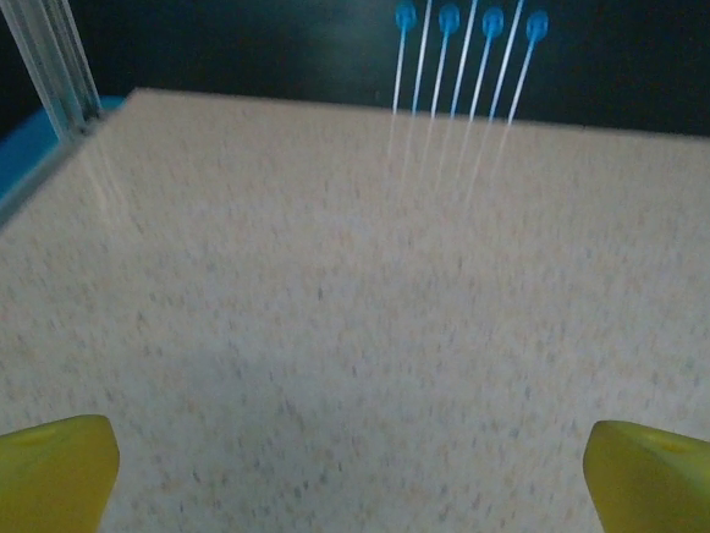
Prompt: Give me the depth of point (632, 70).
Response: About 41.9 centimetres.

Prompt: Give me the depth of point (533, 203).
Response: About 36.6 centimetres.

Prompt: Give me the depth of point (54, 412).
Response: About 22.5 centimetres.

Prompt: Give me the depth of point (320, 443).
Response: About 22.1 centimetres.

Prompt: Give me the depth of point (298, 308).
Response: About 28.0 centimetres.

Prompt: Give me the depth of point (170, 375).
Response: About 24.3 centimetres.

